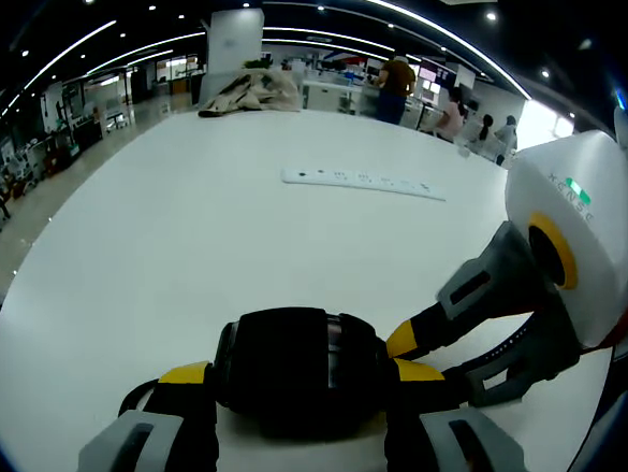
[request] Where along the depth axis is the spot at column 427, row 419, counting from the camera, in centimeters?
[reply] The depth is 4.8cm.
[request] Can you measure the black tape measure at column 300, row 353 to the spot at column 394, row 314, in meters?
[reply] Best guess: 0.138m.
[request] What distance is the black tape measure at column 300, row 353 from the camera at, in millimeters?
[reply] About 71mm from the camera.
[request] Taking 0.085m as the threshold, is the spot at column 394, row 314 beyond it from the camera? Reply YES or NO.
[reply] YES.
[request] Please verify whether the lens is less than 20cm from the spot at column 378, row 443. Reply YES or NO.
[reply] YES.
